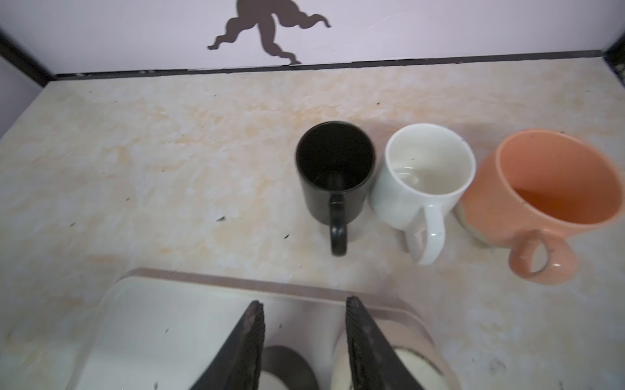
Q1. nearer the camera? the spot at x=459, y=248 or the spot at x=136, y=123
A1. spot at x=459, y=248

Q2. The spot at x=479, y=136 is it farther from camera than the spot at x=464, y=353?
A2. yes

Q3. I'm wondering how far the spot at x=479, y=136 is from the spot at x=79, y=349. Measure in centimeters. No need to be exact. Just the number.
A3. 58

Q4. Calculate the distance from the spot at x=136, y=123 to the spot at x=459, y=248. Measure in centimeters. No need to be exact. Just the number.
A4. 56

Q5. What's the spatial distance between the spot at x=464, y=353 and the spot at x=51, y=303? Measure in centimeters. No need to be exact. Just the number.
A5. 49

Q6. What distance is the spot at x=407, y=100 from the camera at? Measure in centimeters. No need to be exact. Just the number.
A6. 36

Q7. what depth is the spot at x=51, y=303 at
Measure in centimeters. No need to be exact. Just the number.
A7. 29

